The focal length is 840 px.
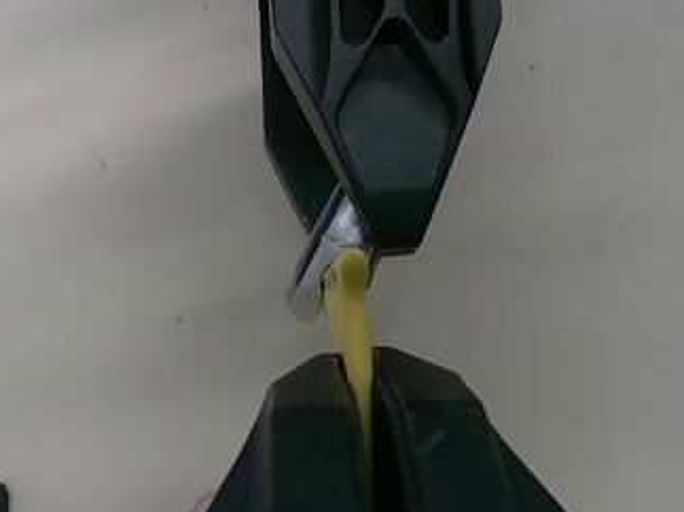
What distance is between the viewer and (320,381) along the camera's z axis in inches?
3.28

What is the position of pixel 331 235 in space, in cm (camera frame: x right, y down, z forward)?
(-0.2, -0.3, 11.5)

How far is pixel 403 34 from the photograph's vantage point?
0.322 ft

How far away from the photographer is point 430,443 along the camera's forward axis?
0.07 m

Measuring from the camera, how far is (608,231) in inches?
7.79

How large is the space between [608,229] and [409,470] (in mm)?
141

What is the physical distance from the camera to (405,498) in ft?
0.23

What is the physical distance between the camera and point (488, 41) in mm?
102

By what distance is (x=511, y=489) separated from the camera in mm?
70

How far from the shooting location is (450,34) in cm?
9.9

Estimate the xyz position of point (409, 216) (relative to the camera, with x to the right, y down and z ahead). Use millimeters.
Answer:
(8, -5, 100)

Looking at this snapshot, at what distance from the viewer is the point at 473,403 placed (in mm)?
79

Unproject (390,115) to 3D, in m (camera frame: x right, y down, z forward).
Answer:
(0.006, -0.016, 0.100)
